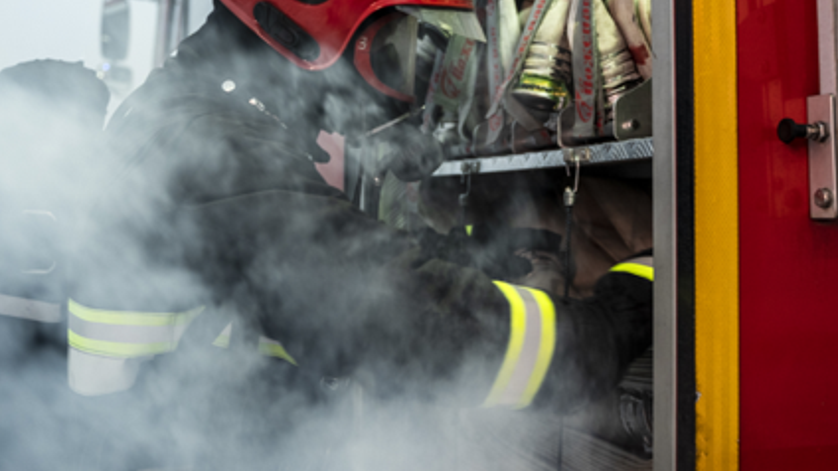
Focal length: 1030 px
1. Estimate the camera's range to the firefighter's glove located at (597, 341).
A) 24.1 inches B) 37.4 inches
B
